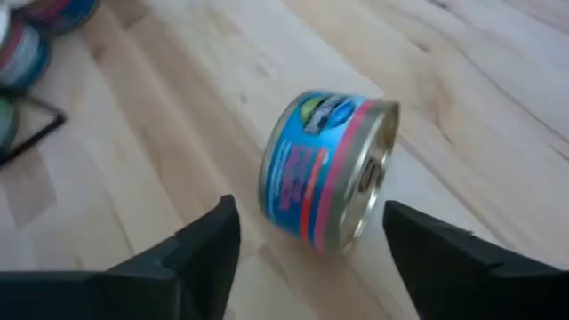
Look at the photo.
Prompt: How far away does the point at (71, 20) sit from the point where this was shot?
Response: 306 mm.

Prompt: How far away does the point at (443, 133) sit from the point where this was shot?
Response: 190 mm.

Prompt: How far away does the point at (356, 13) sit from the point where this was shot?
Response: 234 mm.

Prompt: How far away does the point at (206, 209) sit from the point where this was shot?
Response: 215 mm.

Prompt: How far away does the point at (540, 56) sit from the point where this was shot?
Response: 190 mm.

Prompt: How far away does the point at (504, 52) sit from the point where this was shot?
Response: 196 mm.

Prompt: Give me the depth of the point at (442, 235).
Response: 74 mm.

